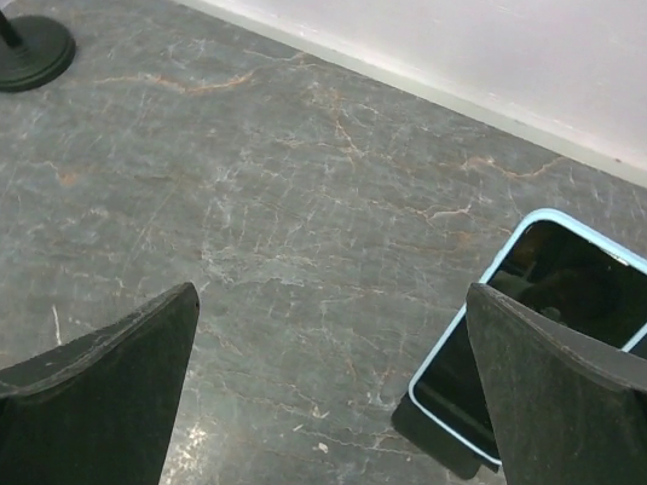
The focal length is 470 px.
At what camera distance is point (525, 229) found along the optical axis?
230mm

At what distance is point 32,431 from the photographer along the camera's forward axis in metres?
0.071

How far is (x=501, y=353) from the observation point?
11.8 centimetres

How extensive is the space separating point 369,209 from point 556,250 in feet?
0.753

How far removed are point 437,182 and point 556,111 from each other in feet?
0.492

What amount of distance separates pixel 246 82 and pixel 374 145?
0.164m

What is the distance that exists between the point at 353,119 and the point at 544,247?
305 millimetres

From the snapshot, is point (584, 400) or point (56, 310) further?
point (56, 310)

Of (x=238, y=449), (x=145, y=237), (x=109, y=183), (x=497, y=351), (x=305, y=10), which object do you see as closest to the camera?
(x=497, y=351)

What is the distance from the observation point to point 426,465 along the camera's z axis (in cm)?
34.3

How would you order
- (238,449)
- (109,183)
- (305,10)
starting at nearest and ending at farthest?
(238,449)
(109,183)
(305,10)

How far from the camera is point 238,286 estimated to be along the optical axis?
0.412 metres

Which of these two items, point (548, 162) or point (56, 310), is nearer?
point (56, 310)

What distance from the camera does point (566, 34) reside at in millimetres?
404

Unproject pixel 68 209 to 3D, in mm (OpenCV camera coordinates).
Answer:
(-242, -31, 453)

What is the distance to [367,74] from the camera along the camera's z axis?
0.524 meters

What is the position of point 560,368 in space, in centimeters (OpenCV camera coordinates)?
(4.5, 2.4, 8.8)

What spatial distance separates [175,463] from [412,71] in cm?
44.4

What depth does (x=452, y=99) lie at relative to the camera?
505 millimetres

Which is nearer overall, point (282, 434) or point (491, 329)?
point (491, 329)

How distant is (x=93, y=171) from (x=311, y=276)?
0.247m

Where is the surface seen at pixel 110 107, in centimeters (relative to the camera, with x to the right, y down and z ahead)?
(-23.0, -14.7, 51.1)

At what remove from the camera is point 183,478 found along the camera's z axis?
346mm
